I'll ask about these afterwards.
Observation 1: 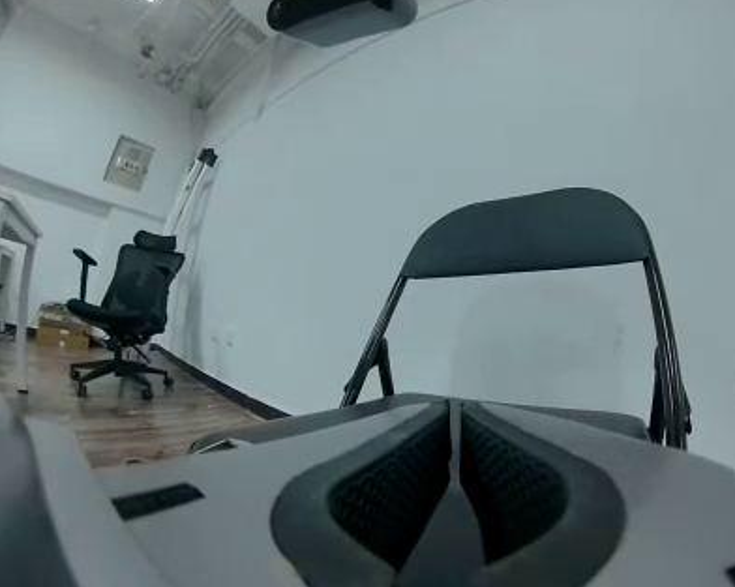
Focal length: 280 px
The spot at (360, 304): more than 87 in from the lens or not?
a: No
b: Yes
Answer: a
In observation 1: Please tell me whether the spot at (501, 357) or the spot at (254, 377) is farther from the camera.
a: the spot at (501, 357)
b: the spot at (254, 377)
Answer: b
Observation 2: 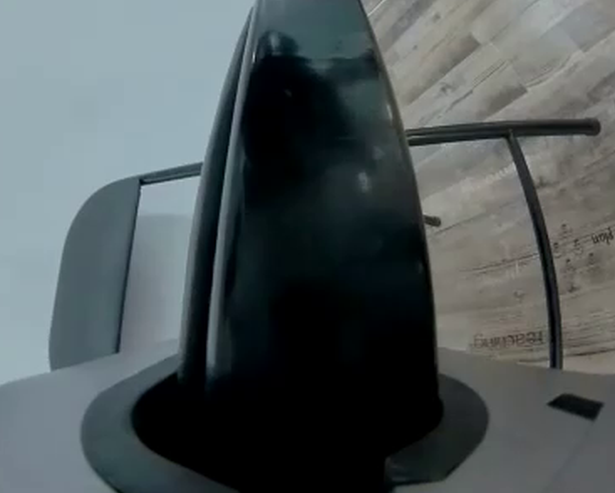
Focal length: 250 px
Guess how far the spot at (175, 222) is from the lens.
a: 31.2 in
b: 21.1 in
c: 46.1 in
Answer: b
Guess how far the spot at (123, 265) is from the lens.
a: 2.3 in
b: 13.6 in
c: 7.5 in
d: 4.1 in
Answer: b
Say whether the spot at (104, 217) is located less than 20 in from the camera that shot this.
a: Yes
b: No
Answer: a
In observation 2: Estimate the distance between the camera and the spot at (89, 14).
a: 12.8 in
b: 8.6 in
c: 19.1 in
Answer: c
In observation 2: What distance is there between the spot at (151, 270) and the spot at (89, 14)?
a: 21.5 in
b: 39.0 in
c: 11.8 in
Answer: b
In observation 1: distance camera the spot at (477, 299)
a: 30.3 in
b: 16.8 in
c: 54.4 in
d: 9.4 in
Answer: a
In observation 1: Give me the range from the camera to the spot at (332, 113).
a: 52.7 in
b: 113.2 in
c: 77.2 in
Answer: a
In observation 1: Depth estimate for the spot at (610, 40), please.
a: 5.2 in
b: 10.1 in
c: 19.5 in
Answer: c
